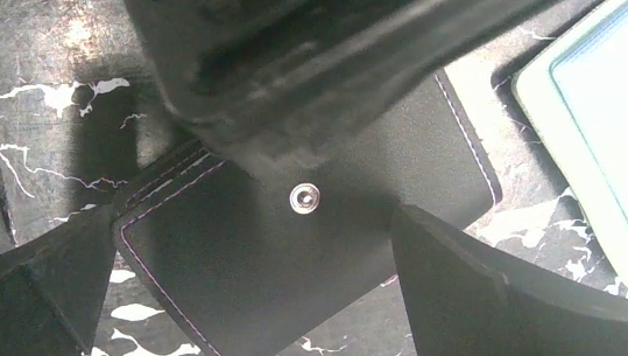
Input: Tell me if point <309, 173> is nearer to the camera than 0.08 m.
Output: no
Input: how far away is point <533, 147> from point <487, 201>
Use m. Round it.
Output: 0.04
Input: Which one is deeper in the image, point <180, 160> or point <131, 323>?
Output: point <131, 323>
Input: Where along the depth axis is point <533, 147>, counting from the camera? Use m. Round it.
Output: 0.19
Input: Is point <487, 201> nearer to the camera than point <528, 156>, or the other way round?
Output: point <487, 201>
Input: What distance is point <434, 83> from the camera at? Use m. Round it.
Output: 0.15
